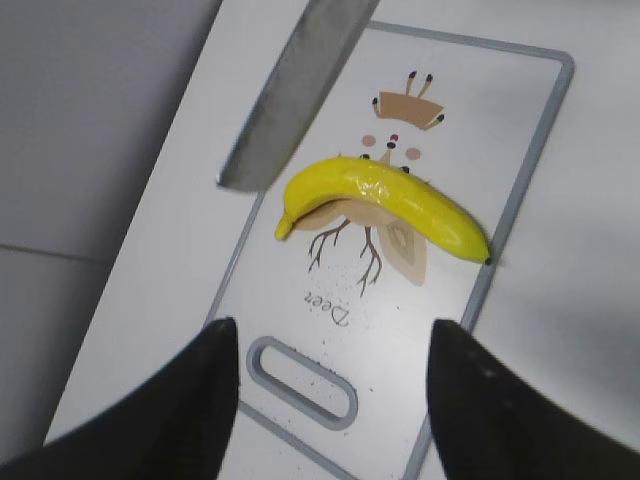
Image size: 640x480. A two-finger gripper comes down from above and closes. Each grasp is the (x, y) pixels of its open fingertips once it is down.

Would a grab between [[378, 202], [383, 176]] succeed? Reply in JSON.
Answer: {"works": false, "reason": "too_narrow"}

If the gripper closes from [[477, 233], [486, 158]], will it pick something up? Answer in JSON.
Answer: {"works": false, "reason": "finger_hits_object"}

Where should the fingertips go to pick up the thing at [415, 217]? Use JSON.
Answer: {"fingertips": [[376, 226], [388, 156]]}

